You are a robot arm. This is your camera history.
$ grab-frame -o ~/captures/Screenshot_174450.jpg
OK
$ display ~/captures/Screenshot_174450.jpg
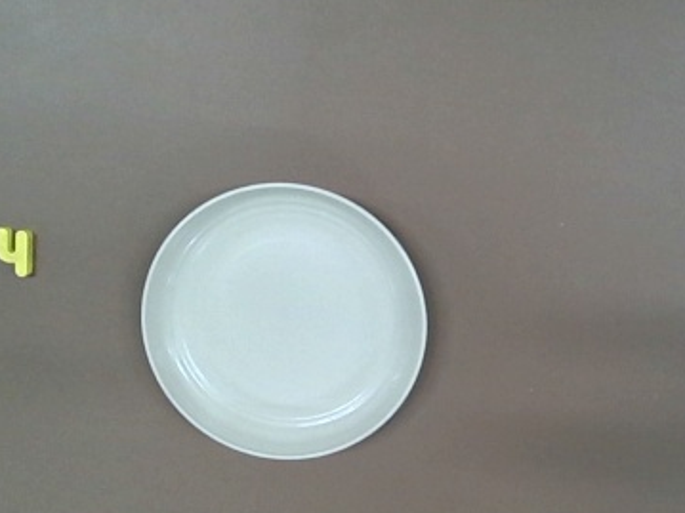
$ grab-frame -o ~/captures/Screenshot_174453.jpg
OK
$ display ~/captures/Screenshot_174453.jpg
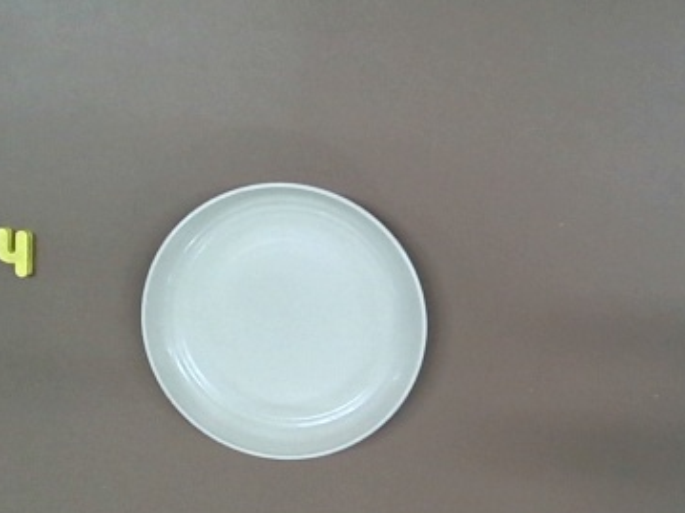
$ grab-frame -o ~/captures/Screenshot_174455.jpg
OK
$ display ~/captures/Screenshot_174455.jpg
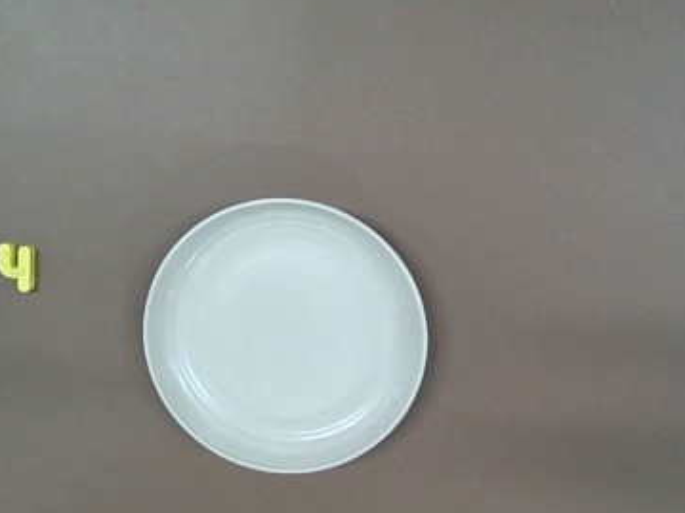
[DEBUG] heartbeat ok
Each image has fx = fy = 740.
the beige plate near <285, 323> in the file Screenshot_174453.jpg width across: 20.1 cm
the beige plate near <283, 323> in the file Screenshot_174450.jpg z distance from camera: 53.4 cm
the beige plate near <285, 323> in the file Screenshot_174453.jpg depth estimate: 53.4 cm
